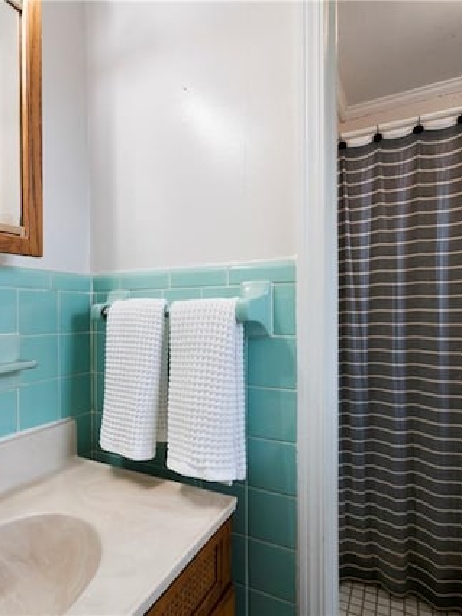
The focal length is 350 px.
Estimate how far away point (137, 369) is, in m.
0.784
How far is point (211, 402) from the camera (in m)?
0.697
